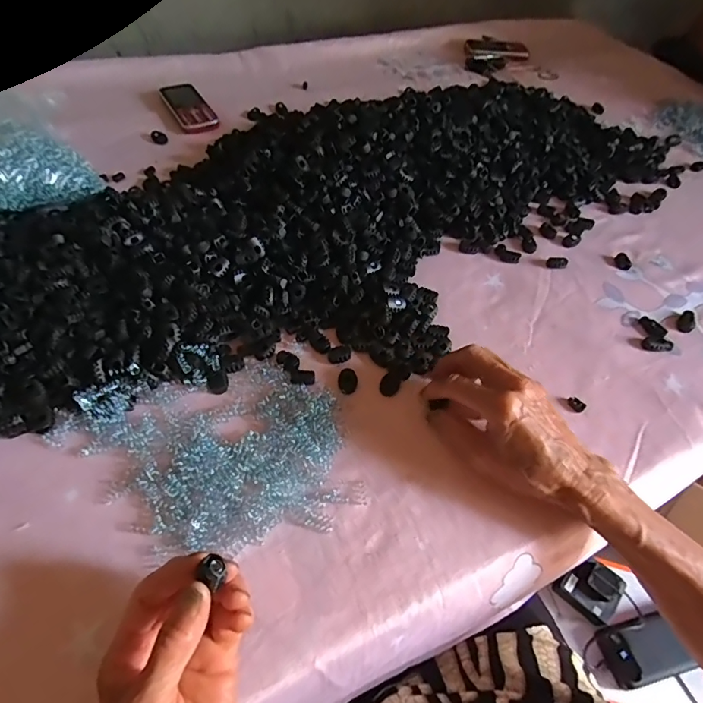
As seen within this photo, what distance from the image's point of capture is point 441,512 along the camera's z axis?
0.348 metres

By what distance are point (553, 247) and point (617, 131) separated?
1.047 feet

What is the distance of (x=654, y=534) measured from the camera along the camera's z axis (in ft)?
1.038

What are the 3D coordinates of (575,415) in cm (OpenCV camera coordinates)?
(20.1, 5.7, 40.6)

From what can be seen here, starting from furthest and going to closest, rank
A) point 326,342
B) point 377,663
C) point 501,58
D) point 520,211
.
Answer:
point 501,58 → point 520,211 → point 326,342 → point 377,663

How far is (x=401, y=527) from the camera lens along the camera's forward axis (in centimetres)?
33.8

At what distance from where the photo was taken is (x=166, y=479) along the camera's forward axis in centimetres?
34.1

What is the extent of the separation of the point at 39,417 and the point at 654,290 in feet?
2.044

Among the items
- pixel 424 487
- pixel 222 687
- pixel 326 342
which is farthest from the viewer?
pixel 326 342

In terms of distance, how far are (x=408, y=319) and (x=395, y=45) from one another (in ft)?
2.270

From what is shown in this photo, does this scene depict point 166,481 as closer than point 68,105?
Yes

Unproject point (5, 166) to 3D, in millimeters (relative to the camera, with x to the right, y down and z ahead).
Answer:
(-362, -193, 475)

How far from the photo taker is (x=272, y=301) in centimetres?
44.2

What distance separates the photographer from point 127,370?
38.5 centimetres

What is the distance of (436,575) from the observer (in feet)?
1.050

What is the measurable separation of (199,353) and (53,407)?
12.1 cm

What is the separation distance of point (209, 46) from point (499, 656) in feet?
4.048

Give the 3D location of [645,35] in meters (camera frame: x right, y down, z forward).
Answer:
(0.764, -0.821, 1.180)

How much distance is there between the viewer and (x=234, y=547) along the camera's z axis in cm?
31.9

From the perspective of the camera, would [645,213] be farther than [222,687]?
Yes

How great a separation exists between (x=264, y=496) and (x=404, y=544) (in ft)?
0.356

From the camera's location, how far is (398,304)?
17.81 inches

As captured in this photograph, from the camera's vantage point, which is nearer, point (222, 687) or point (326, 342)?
point (222, 687)
